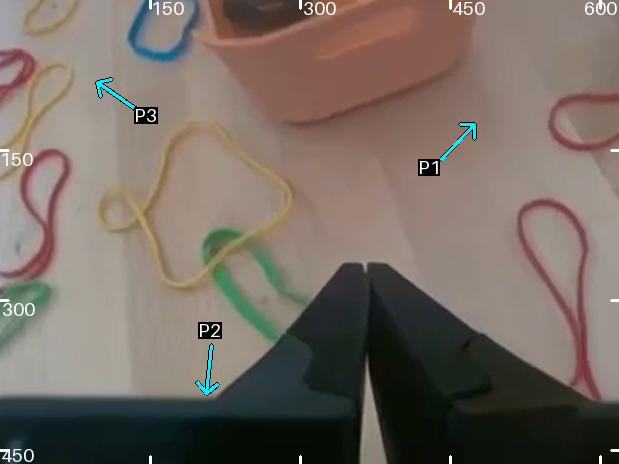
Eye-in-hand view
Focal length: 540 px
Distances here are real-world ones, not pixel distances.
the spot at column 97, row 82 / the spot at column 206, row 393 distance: 21.7 cm
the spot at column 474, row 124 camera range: 27.0 cm
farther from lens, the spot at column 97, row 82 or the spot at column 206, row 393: The spot at column 97, row 82
